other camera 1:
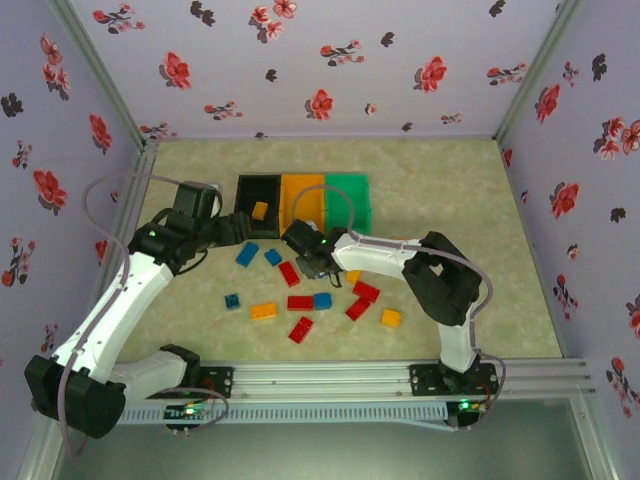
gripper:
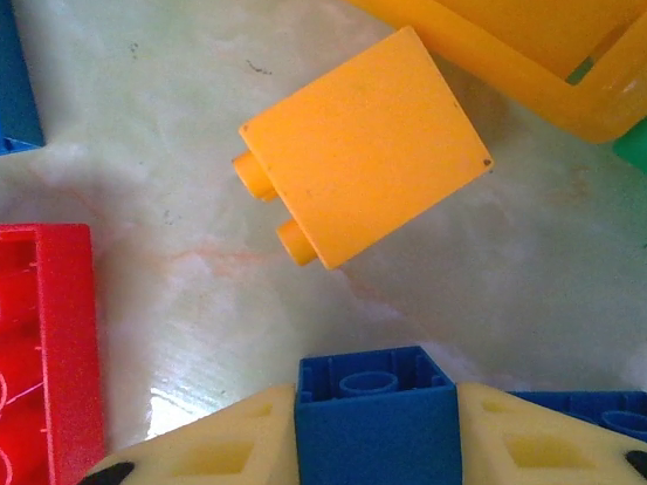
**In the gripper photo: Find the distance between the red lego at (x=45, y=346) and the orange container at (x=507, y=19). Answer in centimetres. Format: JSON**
{"result_cm": 10.7}

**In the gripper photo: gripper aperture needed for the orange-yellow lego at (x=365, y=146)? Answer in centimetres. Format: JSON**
{"result_cm": 3.8}

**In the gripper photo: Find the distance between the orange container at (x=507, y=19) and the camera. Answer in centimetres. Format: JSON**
{"result_cm": 8.3}

